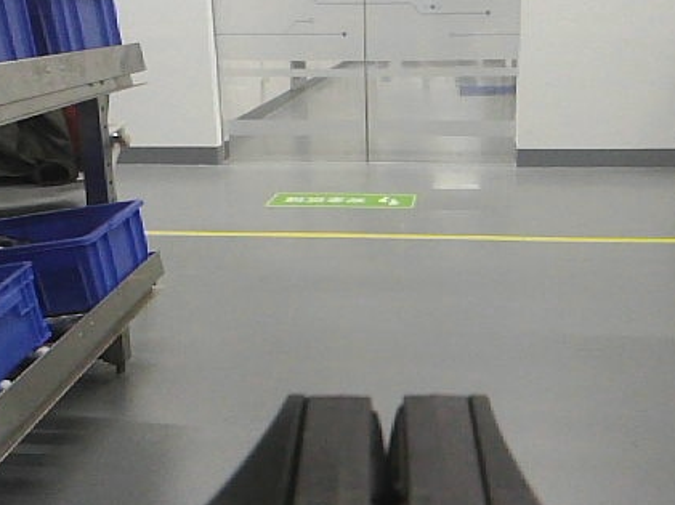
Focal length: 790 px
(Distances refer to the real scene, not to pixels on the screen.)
### How far does the point at (645, 489) sit from the point at (231, 444)? No need to be exact.
About 0.9 m.

### If I'm looking through this camera, how far away is the point at (231, 444)? No need to be exact.
About 1.8 m.

### Estimate the distance from the camera to the point at (72, 40). No need to be exact.
About 1.7 m.

### Estimate the distance from the camera to the point at (121, 252). No need to be exact.
About 1.9 m.

### Estimate the distance from the camera to the point at (198, 467). No need to be exact.
About 1.8 m.

### Say the depth of the point at (645, 489). No need to be exact.
About 1.6 m.

